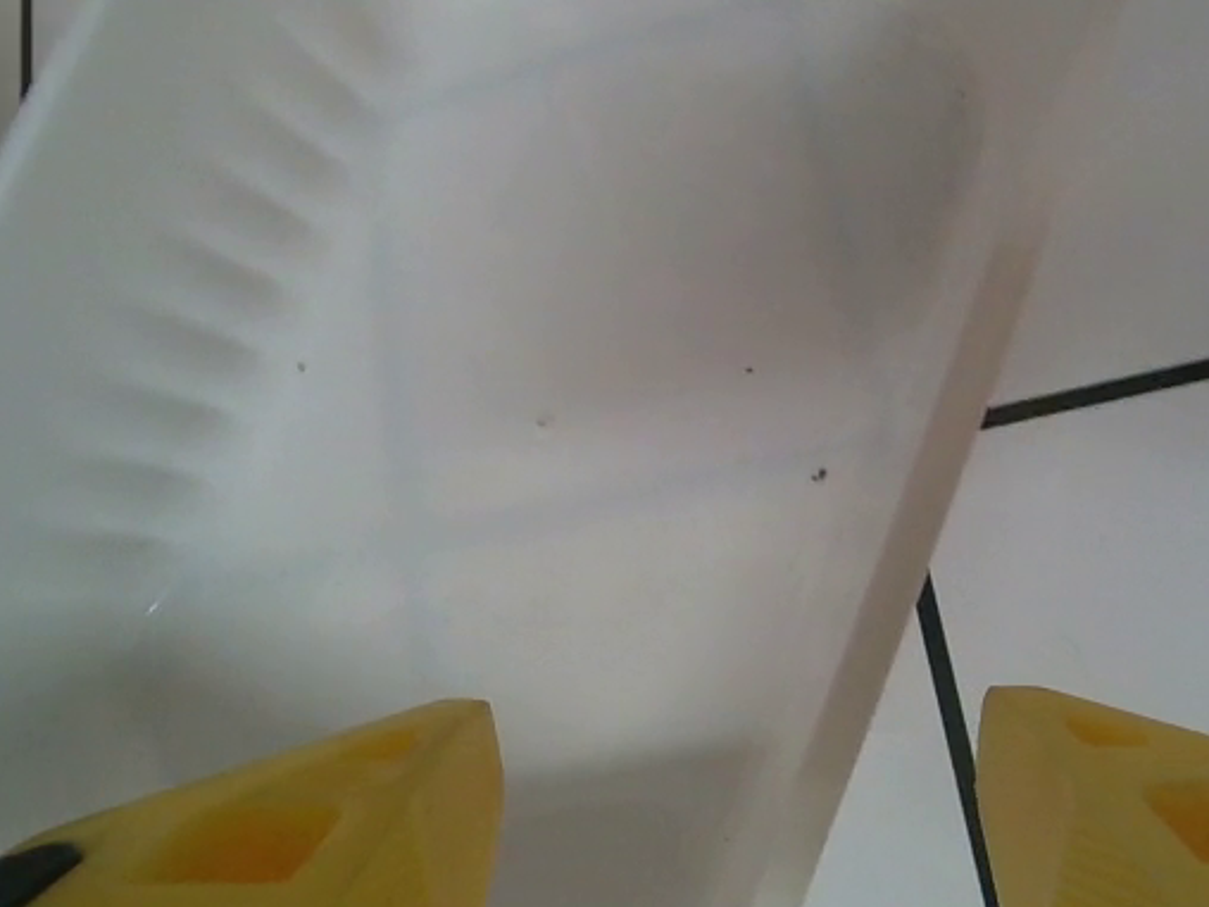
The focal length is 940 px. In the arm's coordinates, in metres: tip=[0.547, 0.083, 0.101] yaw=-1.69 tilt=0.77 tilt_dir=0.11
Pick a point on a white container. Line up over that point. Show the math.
White container: pixel (500, 234)
Where the gripper would land: (831, 708)
Error right in the picture ≈ -0.066 m
Error up in the picture ≈ 0.099 m
Picture right, in the arm's axes = (cos(yaw), sin(yaw)) = (cos(-1.69), sin(-1.69)) = (-0.119, -0.993)
Picture up, in the arm's axes = (-sin(yaw), cos(yaw)) = (0.993, -0.119)
Move = error right × picture right + error up × picture up = -0.066 × (-0.119, -0.993) + 0.099 × (0.993, -0.119) = (0.106, 0.054) m
Goal = tip + move = (0.547, 0.083) + (0.106, 0.054) = (0.653, 0.137) m
Distance to move = √(0.106² + 0.054²) = 0.119 m
Already lined up (within 0.02 m)? 0.119 ≥ 0.02, so no
